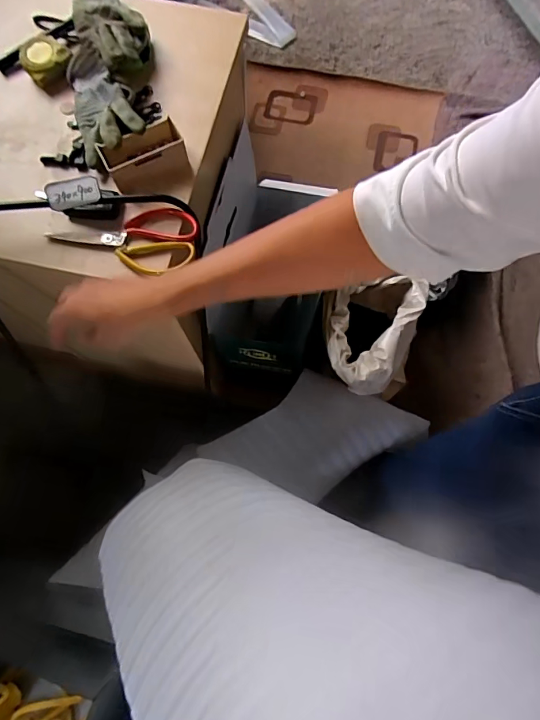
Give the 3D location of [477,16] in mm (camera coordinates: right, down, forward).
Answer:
(827, -1368, 1719)

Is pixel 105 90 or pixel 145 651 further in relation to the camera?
pixel 105 90

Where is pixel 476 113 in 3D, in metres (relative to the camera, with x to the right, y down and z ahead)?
(0.745, -0.885, 1.549)

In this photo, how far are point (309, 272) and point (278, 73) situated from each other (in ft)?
5.25

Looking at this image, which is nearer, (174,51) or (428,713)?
(428,713)

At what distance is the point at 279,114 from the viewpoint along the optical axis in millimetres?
1599

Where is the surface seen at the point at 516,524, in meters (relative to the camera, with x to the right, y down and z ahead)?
(0.249, 0.166, 0.433)

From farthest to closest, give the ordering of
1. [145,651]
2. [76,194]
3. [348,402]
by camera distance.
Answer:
[348,402]
[76,194]
[145,651]

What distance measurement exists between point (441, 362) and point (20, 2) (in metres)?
1.25

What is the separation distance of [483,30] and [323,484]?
5.989ft

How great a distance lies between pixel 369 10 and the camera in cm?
173.6

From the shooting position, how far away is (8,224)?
0.56m

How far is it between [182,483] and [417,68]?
5.723ft

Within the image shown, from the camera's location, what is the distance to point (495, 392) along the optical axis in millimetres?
1221

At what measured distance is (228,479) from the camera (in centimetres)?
68.9

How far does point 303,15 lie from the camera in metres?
1.73

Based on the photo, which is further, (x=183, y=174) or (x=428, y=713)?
(x=183, y=174)

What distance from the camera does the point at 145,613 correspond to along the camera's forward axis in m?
0.47

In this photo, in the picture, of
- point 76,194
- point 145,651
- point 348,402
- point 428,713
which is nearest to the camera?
point 428,713

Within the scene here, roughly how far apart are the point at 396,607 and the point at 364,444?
2.432 ft

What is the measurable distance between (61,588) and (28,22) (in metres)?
1.03

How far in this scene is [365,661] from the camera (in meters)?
0.34

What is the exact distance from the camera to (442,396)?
50.94 inches
